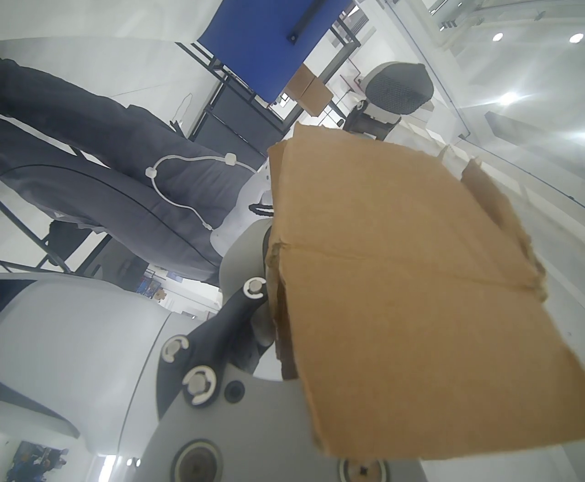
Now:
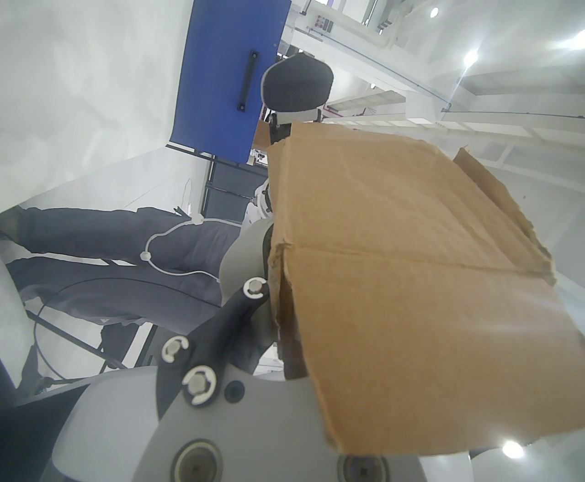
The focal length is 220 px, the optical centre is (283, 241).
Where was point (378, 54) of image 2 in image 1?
[430, 50]
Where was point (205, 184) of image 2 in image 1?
[205, 106]
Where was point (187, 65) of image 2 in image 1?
out of view
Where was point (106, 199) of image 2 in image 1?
[92, 80]
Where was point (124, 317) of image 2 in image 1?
[82, 219]
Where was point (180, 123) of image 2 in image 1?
[216, 25]
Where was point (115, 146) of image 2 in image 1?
[144, 19]
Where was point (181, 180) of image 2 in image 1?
[181, 91]
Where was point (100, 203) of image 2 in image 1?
[85, 82]
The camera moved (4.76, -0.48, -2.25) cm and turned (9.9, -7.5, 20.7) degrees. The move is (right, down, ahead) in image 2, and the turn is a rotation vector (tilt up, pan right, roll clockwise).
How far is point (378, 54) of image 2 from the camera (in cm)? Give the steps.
Same point in image 1: (430, 50)
Lens distortion: too large to triangulate
Depth ≈ 454.6 cm
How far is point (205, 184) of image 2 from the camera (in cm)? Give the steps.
Same point in image 1: (205, 106)
Lens distortion: small
With the camera's turn undone = (205, 106) rotated by (-9.9, 7.5, -20.7) degrees = (209, 184)
Parallax in x = 209 - 205 = 4 px, too small to triangulate
Depth ≈ 440.9 cm
